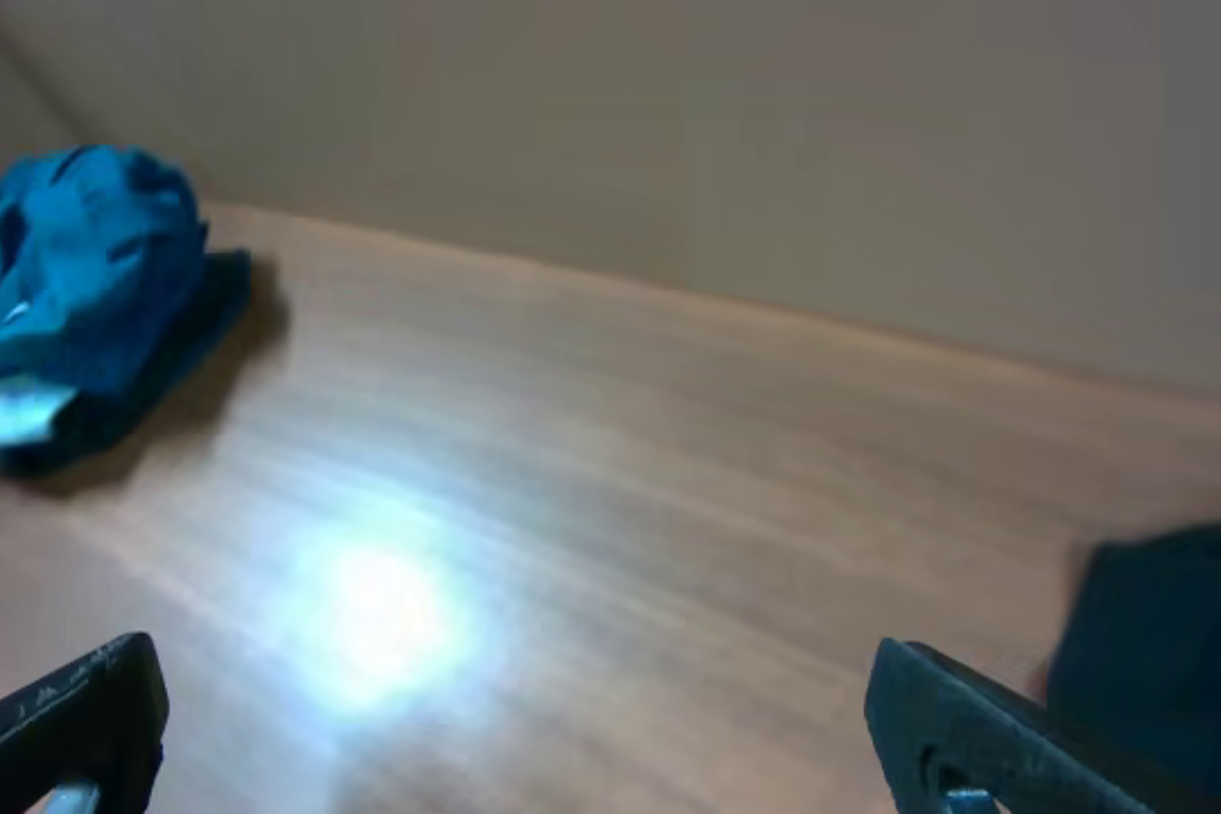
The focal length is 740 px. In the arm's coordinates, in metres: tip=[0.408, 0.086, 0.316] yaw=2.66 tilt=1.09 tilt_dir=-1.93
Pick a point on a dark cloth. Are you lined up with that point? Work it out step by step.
Dark cloth: pixel (1156, 679)
Spot straight below the gripper: below the picture
Error right in the picture ≈ 0.219 m
Error up in the picture ≈ 0.071 m
Picture right, in the arm's axes = (cos(yaw), sin(yaw)) = (cos(2.66), sin(2.66)) = (-0.886, 0.463)
Picture up, in the arm's axes = (-sin(yaw), cos(yaw)) = (-0.463, -0.886)
Move = error right × picture right + error up × picture up = 0.219 × (-0.886, 0.463) + 0.071 × (-0.463, -0.886) = (-0.227, 0.038) m
New position = tip + move = (0.408, 0.086) + (-0.227, 0.038) = (0.181, 0.124) m
Length of the move = √((-0.227)² + 0.038²) = 0.230 m
Lined up (within 0.02 m)? 0.230 ≥ 0.02, so no
